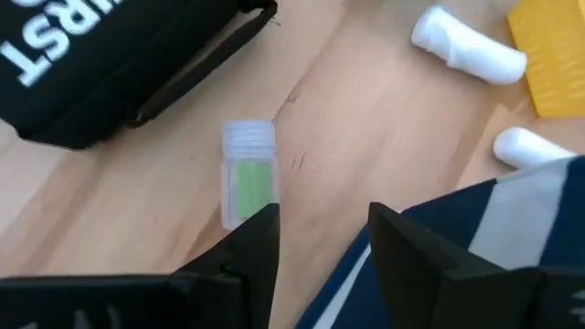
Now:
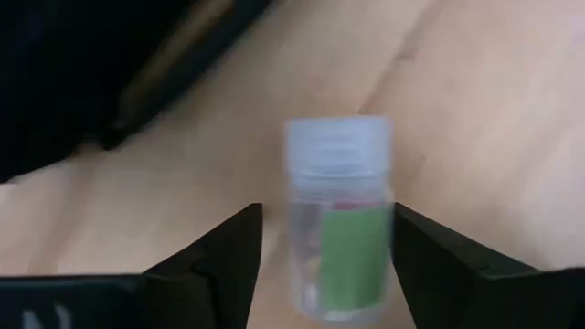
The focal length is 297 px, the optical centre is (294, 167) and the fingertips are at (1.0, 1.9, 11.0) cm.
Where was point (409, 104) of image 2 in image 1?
[293, 126]
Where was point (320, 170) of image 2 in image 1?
[240, 142]
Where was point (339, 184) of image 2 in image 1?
[250, 149]
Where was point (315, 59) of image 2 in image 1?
[241, 99]
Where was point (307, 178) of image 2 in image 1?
[234, 147]
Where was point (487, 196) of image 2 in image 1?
[344, 178]
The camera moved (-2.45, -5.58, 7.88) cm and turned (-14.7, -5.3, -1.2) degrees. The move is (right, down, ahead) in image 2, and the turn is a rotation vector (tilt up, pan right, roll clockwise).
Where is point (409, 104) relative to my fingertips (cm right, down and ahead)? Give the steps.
Match in image 1: (293, 126)
Lens distortion: small
Without the rotation = (293, 126) rotated by (14.7, 5.3, 1.2) degrees = (323, 43)
Parallax in x = 323 - 409 = -86 px
Pixels from centre = 323 - 294 = 29 px
Depth = (focal length · move right - pixels from centre · move ahead) / parallax = (297 · (-2.45) - 29 · 7.88) / (-86) = (-727.65 - 228.52) / (-86) = -956.17 / (-86) = 11.1 cm
Right of the camera = (x - centre x) · depth / focal length = (409 - 294) · 11.1 / 297 = 4.3 cm
Down from the camera = (y - centre y) · depth / focal length = (104 - 167) · 11.1 / 297 = -2.4 cm
From the fingertips = (right, down, depth) - fingertips = (4.3, -2.4, 11.1) - (1.0, 1.9, 11.0) = (3.3, -4.3, 0.1) cm
Between the fingers? no
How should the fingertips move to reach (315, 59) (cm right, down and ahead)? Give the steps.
Match in image 1: (241, 99)
Lens distortion: small
Without the rotation = (241, 99) rotated by (14.7, 5.3, 1.2) degrees = (268, 12)
Parallax in x = 268 - 315 = -47 px
Pixels from centre = 268 - 294 = -26 px
Depth = (focal length · move right - pixels from centre · move ahead) / parallax = (297 · (-2.45) - (-26) · 7.88) / (-47) = (-727.65 - (-204.88)) / (-47) = -522.77 / (-47) = 11.1 cm
Right of the camera = (x - centre x) · depth / focal length = (315 - 294) · 11.1 / 297 = 0.8 cm
Down from the camera = (y - centre y) · depth / focal length = (59 - 167) · 11.1 / 297 = -4.0 cm
From the fingertips = (right, down, depth) - fingertips = (0.8, -4.0, 11.1) - (1.0, 1.9, 11.0) = (-0.2, -5.9, 0.1) cm
Between the fingers? no
